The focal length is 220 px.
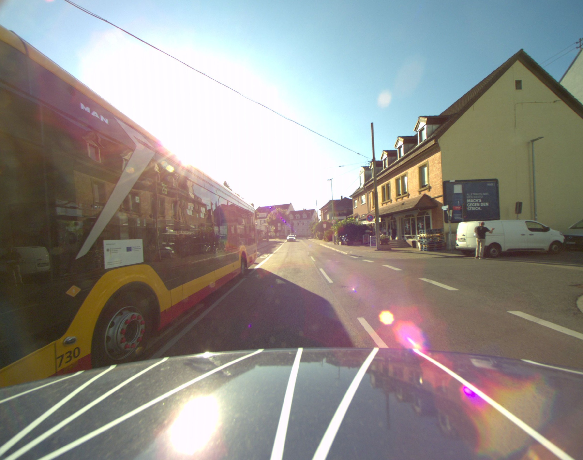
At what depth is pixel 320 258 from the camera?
15.4m

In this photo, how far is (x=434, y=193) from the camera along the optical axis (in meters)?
15.5

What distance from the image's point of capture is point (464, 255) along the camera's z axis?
1265 centimetres

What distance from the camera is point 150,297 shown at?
3.19m

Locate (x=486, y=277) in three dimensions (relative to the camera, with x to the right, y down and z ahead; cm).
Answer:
(671, 163, 733)

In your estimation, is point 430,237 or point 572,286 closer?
point 572,286

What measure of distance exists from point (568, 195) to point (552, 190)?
4.14ft

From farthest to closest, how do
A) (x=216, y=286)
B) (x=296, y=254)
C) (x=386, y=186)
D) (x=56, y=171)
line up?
(x=386, y=186) > (x=296, y=254) > (x=216, y=286) > (x=56, y=171)

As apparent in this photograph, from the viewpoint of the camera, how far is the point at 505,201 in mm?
14594

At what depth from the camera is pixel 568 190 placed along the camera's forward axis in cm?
1467

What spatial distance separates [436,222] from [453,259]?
417cm

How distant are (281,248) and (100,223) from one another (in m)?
25.3

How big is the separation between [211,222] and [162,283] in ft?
23.5

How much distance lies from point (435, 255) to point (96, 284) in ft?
50.3

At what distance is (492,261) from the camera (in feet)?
34.4

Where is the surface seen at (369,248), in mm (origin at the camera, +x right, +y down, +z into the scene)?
(7481, 1766, 20787)

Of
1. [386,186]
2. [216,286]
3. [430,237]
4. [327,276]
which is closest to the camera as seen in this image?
[216,286]

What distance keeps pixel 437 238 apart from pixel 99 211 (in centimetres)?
1742

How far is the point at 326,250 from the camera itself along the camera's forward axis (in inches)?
882

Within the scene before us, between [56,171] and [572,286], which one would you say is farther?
[572,286]

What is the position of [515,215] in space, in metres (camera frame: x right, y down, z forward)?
(15.35, -0.97, 14.59)

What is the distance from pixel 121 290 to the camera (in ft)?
8.83

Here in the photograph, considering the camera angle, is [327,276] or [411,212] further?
[411,212]
